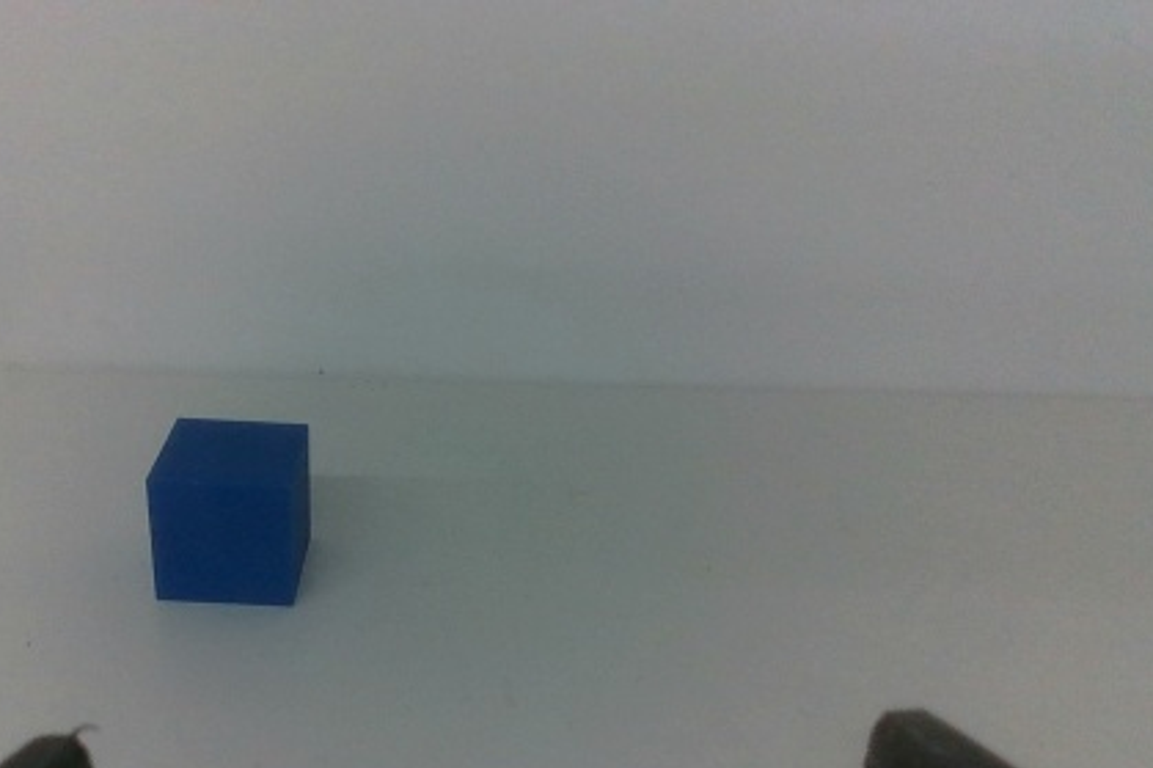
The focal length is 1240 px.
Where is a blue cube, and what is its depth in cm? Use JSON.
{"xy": [229, 480], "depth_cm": 43.4}
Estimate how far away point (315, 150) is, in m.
0.584
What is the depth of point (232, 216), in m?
0.600
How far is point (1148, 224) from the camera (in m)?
0.610
